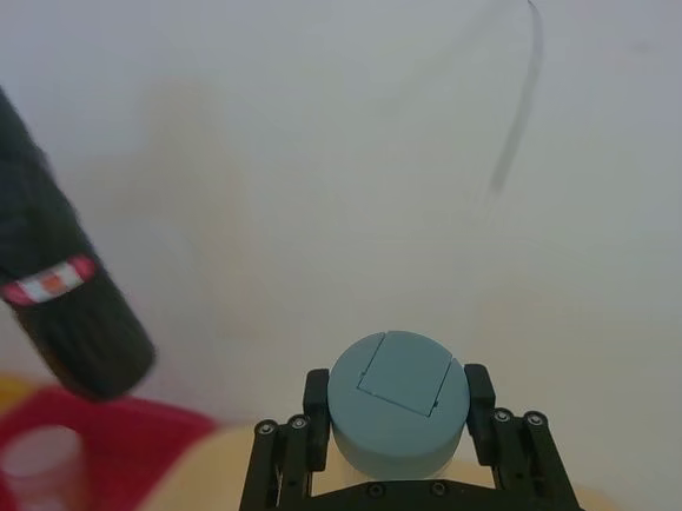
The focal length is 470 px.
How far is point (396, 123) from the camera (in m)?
0.289
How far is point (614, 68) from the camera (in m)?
0.245
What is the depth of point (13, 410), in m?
0.402
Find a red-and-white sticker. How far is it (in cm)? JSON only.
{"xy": [55, 281], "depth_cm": 20.8}
